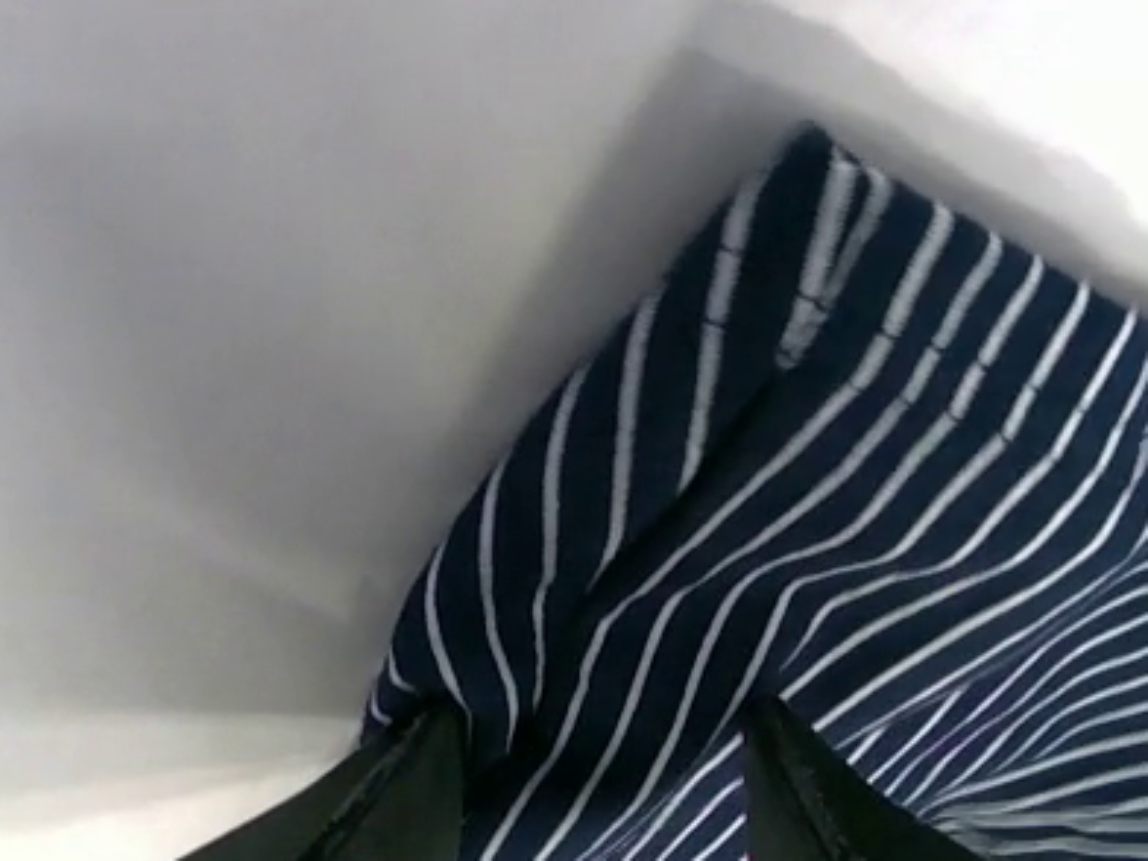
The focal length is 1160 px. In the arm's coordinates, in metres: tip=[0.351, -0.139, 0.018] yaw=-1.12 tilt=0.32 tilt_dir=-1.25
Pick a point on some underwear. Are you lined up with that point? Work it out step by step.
Underwear: pixel (1003, 543)
Going straight down, the gripper lands at: (605, 716)
Error right in the picture ~ 0.053 m
Error up in the picture ~ 0.017 m
Picture right, in the arm's axes = (cos(yaw), sin(yaw)) = (cos(-1.12), sin(-1.12)) = (0.436, -0.900)
Picture up, in the arm's axes = (-sin(yaw), cos(yaw)) = (0.900, 0.436)
Move = error right * picture right + error up * picture up = 0.053 * (0.436, -0.900) + 0.017 * (0.900, 0.436) = (0.038, -0.040) m
Target = tip + move = (0.351, -0.139) + (0.038, -0.040) = (0.389, -0.179) m
Length of the move = sqrt(0.038**2 + (-0.040)**2) = 0.055 m
Lined up (within 0.02 m)? 0.055 >= 0.02, so no
